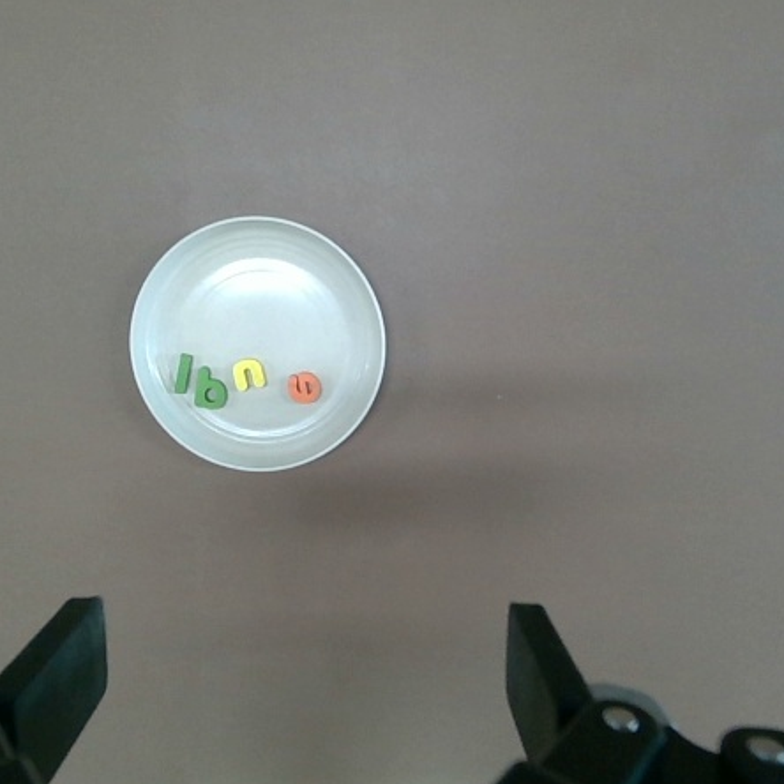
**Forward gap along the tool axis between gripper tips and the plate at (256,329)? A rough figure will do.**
approximately 39 cm

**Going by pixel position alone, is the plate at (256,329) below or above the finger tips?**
above

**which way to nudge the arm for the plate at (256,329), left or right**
left

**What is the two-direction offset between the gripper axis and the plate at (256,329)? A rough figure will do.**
left by 7 cm and up by 5 cm

